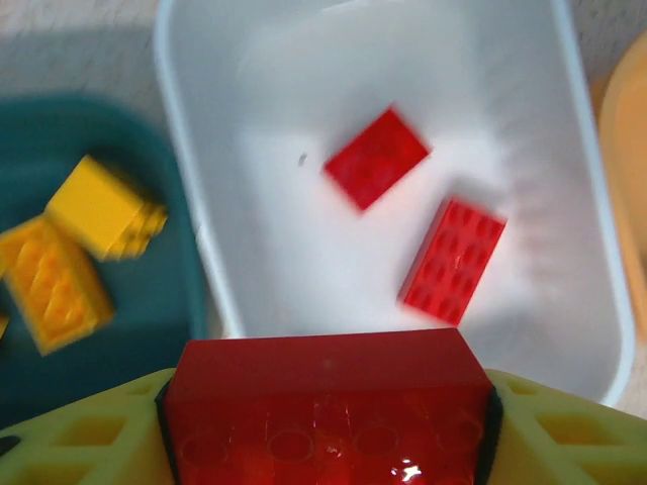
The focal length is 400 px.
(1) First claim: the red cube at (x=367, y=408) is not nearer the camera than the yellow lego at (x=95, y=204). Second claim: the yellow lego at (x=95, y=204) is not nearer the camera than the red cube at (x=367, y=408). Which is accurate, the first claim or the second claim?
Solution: the second claim
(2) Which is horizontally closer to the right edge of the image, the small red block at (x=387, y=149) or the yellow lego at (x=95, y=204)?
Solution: the small red block
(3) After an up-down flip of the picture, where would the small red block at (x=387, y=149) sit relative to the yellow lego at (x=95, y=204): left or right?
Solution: right
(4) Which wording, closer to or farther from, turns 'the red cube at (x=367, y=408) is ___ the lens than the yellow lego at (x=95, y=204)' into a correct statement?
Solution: closer to
